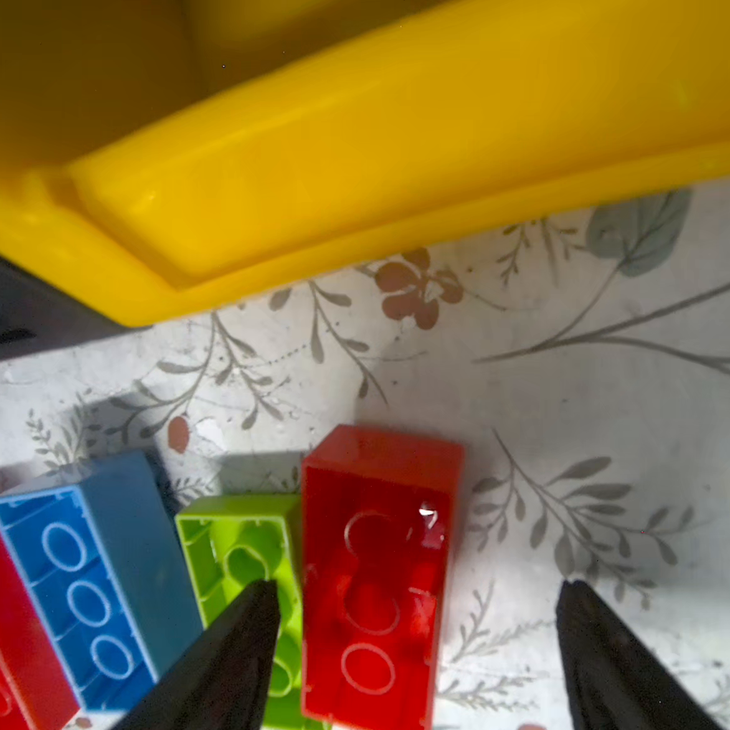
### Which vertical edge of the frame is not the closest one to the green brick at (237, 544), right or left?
right

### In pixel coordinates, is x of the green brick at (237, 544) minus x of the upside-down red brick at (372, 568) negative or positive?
negative

